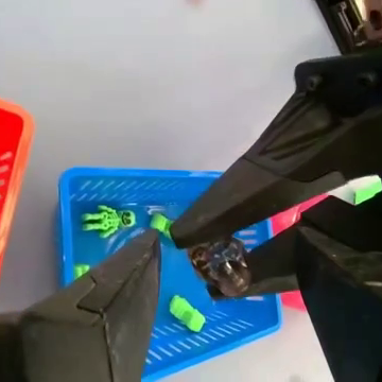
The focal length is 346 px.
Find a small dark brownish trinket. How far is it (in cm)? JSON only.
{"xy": [218, 269], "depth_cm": 10.5}
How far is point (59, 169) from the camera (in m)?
0.223
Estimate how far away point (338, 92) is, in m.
0.109
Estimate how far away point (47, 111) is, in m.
0.224
